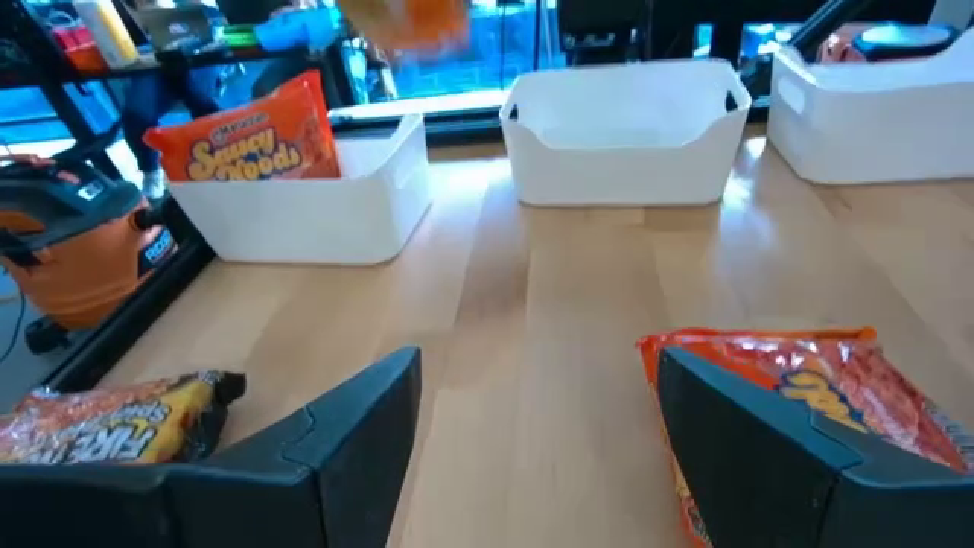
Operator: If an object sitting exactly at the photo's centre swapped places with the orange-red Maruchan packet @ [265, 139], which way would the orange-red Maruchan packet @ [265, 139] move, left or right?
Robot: right
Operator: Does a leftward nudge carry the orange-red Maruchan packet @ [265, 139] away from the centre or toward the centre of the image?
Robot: away from the centre
